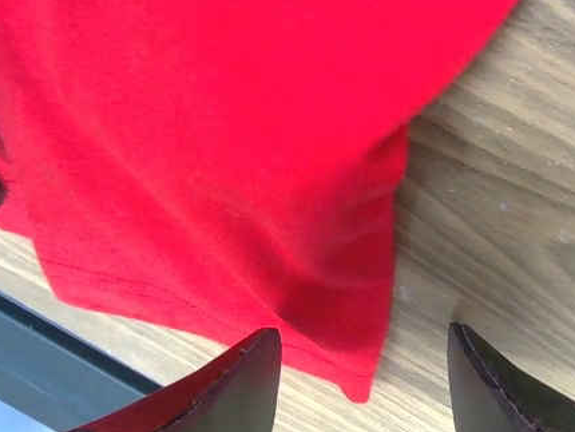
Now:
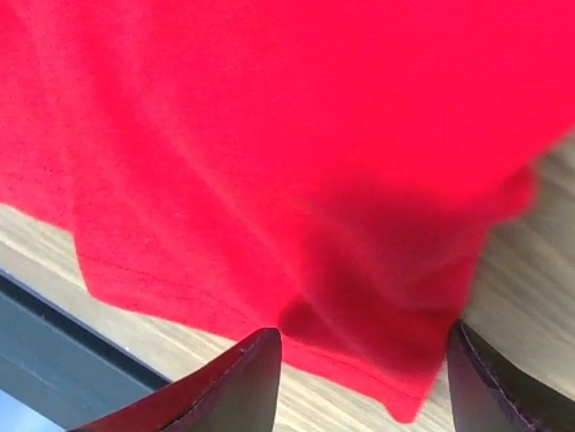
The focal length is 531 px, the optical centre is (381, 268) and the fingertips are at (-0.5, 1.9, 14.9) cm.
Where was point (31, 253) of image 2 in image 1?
[9, 265]
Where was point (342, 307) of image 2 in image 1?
[278, 292]
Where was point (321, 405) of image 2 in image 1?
[289, 394]
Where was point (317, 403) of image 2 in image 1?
[285, 391]
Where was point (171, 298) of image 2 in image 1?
[131, 297]
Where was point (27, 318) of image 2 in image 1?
[17, 330]
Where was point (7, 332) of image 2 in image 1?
[1, 344]
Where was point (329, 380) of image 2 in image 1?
[290, 367]
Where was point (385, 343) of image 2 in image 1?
[327, 325]
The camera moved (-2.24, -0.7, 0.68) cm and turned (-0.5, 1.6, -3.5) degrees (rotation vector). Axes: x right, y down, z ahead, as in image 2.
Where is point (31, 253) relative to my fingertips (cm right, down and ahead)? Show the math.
Match in image 1: (9, 265)
Lens distortion: small
With the camera's turn undone = (9, 265) rotated by (0.5, -1.6, 3.5) degrees = (-13, 237)
Disparity in x = -13 − 31 = -44 px
Pixels from centre = -13 − 381 = -394 px
Depth = (focal length × move right − pixels from centre × move ahead) ÷ disparity = (531 × (-2.24) − (-394) × 0.68) ÷ (-44) = (-1189.44 − (-267.92)) ÷ (-44) = -921.52 ÷ (-44) = 20.9 cm
Right of the camera ≈ -13.9 cm
Down from the camera ≈ -0.6 cm
Offset = (right, down, depth) − fingertips = (-13.9, -0.6, 20.9) − (-0.5, 1.9, 14.9) = (-13.4, -2.5, 6.0) cm
Is that point where the fingertips would close? no
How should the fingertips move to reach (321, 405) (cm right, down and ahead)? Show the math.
Match in image 1: (289, 394)
Lens distortion: small
With the camera's turn undone = (289, 394) rotated by (0.5, -1.6, 3.5) degrees = (266, 383)
Disparity in x = 266 − 321 = -55 px
Pixels from centre = 266 − 381 = -115 px
Depth = (focal length × move right − pixels from centre × move ahead) ÷ disparity = (531 × (-2.24) − (-115) × 0.68) ÷ (-55) = (-1189.44 − (-78.2)) ÷ (-55) = -1111.24 ÷ (-55) = 20.2 cm
Right of the camera = (x − centre x) × depth ÷ focal length = (321 − 381) × 20.2 ÷ 531 = -2.3 cm
Down from the camera = (y − centre y) × depth ÷ focal length = (405 − 268) × 20.2 ÷ 531 = 5.2 cm
Offset = (right, down, depth) − fingertips = (-2.3, 5.2, 20.2) − (-0.5, 1.9, 14.9) = (-1.8, 3.3, 5.3) cm
Is that point where the fingertips would close? no
